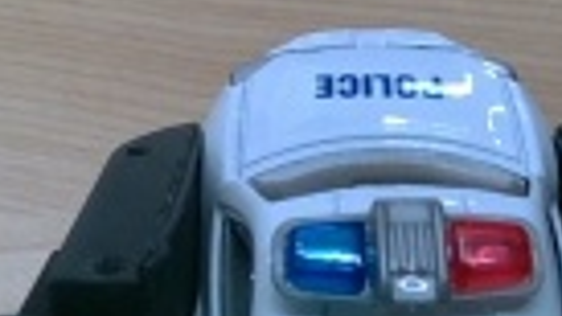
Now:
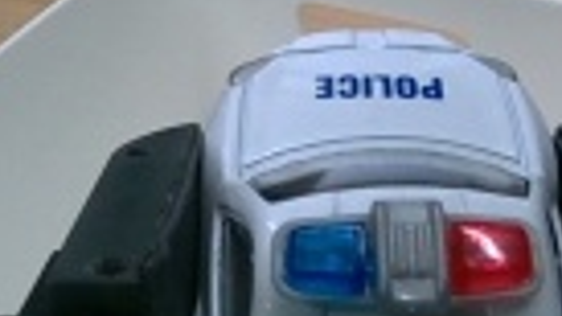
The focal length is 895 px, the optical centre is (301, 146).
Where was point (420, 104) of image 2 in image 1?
moved
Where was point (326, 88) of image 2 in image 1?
moved
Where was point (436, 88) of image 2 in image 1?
moved
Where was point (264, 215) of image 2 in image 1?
moved
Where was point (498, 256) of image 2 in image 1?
moved
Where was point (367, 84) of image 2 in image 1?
moved
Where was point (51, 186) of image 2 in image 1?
out of view
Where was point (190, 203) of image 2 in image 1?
on the gripper
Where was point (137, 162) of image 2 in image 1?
on the gripper
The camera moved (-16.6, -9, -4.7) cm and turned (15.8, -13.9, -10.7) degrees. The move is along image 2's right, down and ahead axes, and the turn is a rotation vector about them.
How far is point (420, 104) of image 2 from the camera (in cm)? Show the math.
In image 1: it moved, so can't triangulate
Estimated depth ≈ 8.9 cm
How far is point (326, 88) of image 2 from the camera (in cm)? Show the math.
In image 1: it moved, so can't triangulate
Estimated depth ≈ 9.1 cm
